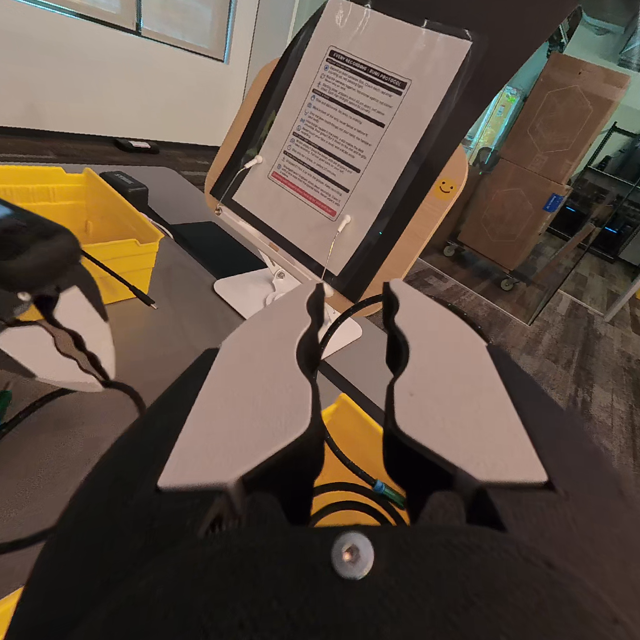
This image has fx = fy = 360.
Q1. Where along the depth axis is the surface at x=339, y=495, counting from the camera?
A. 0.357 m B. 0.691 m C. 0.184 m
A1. A

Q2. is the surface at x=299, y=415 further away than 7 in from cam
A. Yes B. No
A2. B

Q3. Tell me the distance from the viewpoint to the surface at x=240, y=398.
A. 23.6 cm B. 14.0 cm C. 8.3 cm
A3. C

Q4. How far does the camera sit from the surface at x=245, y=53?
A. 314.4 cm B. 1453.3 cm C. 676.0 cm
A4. A

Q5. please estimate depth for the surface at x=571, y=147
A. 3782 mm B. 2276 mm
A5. B

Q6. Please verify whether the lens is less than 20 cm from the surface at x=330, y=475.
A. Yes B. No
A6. B

